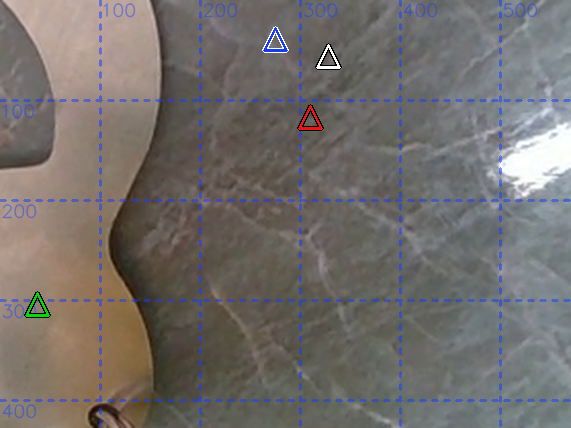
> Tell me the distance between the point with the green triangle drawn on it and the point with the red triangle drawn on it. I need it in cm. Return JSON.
{"answer_cm": 4.0}
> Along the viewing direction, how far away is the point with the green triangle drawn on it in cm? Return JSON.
{"answer_cm": 9.5}
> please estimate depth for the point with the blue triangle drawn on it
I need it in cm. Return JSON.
{"answer_cm": 8.4}
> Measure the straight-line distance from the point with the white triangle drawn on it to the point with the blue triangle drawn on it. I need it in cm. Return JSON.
{"answer_cm": 0.6}
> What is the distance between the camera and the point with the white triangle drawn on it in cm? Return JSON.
{"answer_cm": 8.5}
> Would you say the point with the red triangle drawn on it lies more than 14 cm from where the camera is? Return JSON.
{"answer": false}
